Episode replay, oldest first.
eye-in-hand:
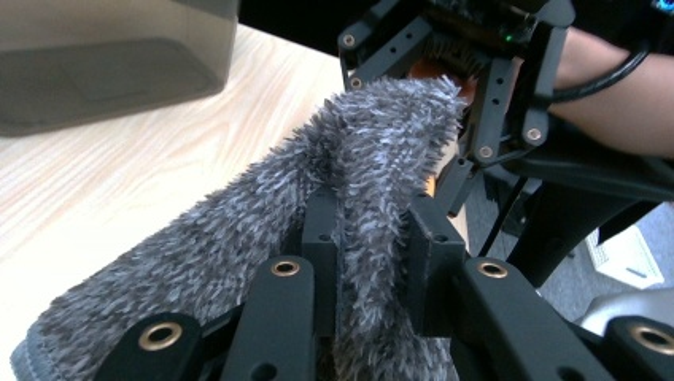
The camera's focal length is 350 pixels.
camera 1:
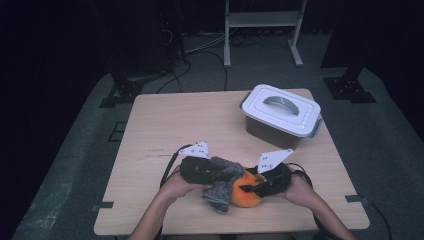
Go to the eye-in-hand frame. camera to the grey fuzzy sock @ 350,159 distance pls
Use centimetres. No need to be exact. 9 cm
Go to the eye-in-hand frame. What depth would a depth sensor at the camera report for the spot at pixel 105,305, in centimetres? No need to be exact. 8 cm
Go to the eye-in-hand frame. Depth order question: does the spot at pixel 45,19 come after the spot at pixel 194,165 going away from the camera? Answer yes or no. No
